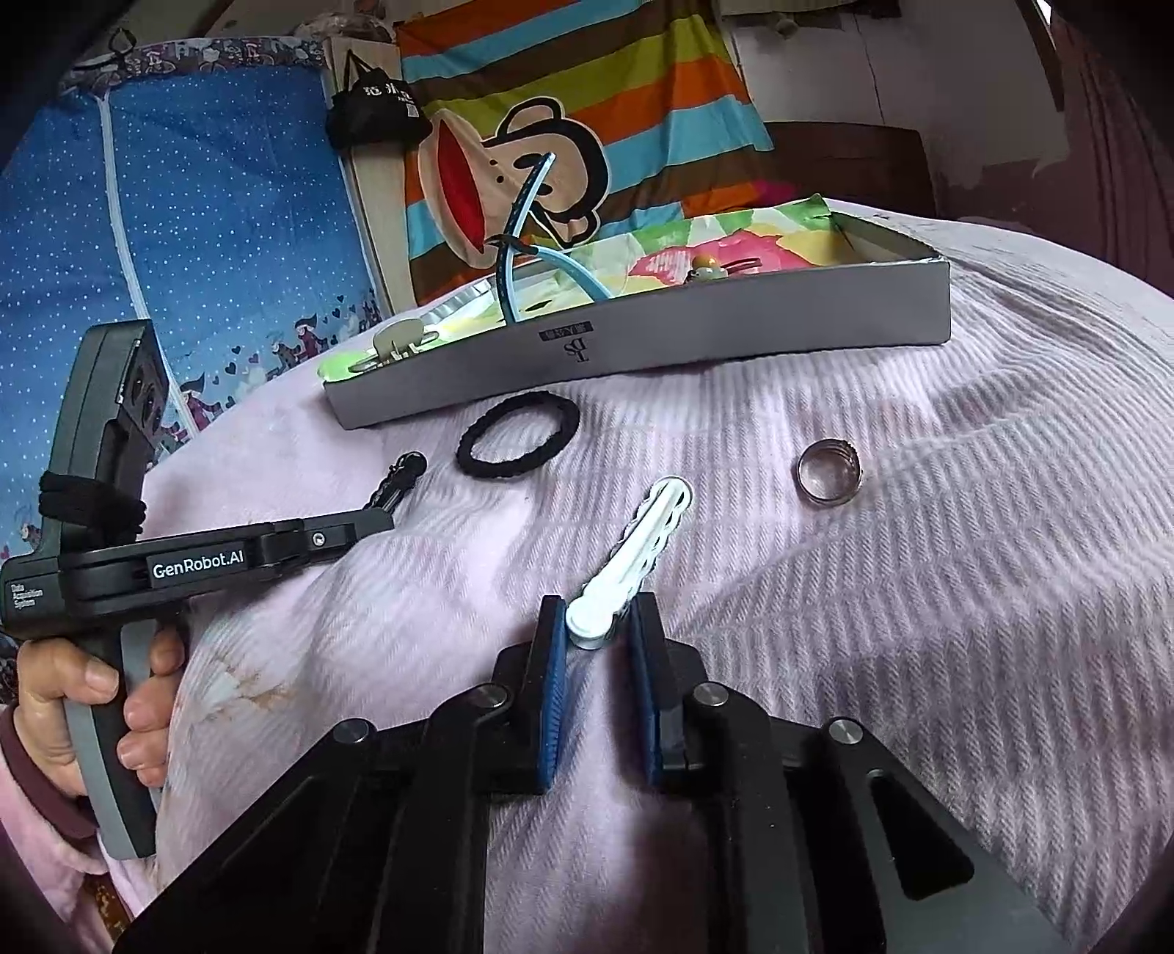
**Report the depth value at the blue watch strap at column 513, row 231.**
Its depth is about 17.3 cm.

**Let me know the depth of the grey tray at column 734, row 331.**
It's about 16.0 cm away.

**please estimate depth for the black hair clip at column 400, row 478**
Roughly 19.5 cm from the viewpoint.

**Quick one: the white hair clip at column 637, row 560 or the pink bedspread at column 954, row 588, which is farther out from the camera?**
It's the white hair clip.

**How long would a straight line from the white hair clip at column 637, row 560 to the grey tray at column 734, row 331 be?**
10.1 cm or so.

